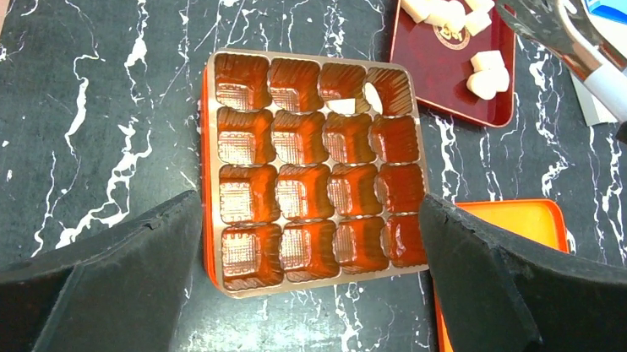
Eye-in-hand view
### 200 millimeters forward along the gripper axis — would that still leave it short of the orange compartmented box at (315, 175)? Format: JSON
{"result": false}

